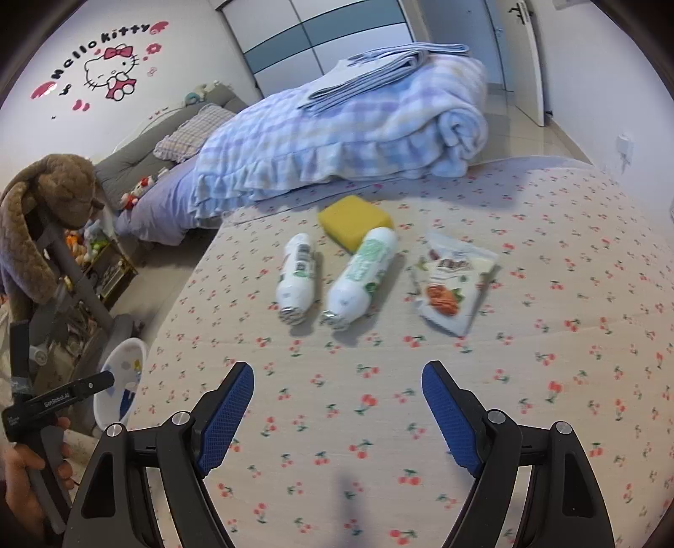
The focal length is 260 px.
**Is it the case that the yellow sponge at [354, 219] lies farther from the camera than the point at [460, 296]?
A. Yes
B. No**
A.

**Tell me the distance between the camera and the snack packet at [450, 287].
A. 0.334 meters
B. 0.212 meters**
B.

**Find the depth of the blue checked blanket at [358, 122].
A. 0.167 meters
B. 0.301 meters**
B.

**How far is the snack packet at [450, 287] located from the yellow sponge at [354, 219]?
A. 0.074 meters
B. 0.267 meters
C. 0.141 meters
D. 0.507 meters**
C.

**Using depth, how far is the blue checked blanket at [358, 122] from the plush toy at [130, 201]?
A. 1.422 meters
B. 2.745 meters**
A.

